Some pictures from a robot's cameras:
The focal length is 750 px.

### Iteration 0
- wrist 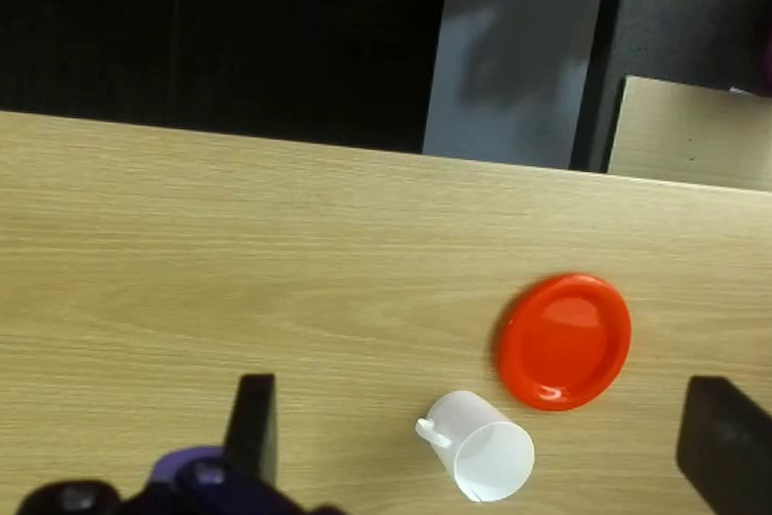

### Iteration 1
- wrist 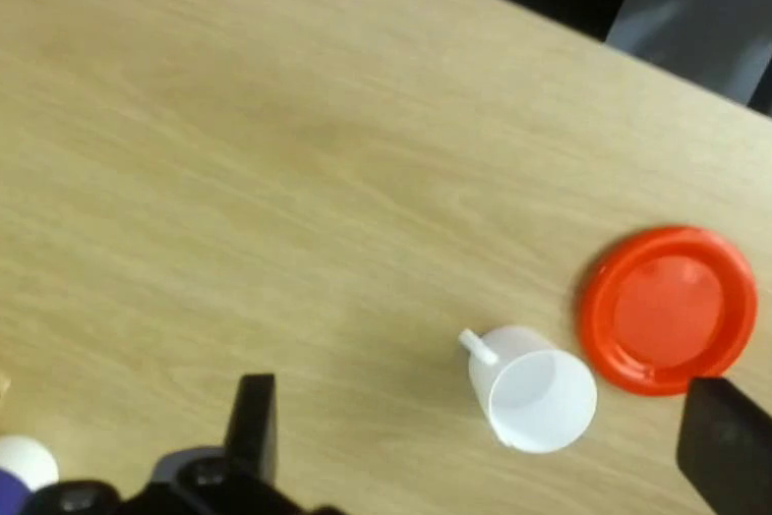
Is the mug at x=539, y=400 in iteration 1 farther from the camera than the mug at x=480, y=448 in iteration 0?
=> no
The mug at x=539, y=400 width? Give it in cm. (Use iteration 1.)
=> ~7.4 cm
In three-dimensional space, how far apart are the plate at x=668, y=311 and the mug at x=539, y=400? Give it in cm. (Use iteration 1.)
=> ~14.4 cm
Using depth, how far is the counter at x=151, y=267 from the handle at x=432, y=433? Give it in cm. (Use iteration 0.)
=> ~27.4 cm
